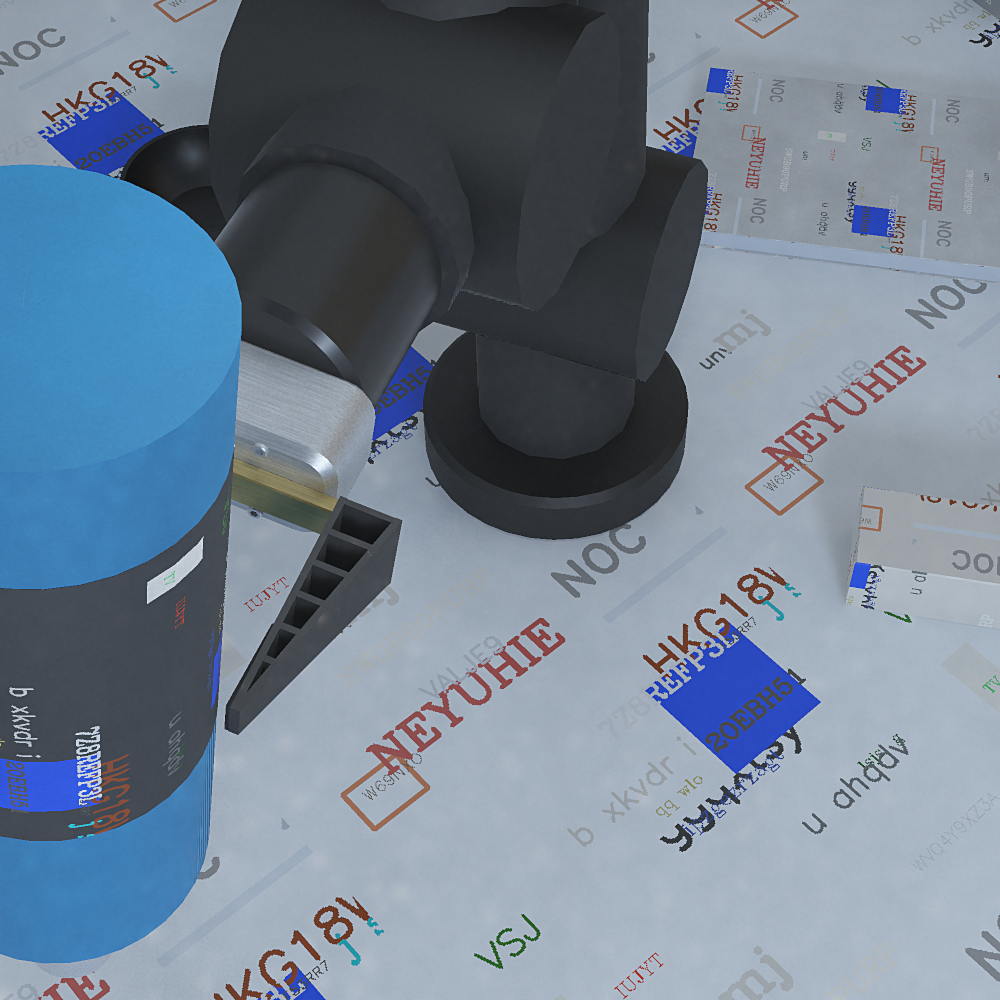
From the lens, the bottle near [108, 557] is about 38.8 centimetres away.
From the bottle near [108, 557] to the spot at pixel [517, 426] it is 56.4 centimetres.
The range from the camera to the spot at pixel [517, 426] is 94.2 centimetres.
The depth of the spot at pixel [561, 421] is 93.0 centimetres.
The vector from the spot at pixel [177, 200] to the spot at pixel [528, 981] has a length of 54.1 centimetres.
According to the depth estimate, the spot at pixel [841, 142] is 112.6 centimetres from the camera.
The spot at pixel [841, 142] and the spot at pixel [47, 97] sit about 50.7 centimetres from each other.
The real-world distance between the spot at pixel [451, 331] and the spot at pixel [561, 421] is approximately 15.1 centimetres.
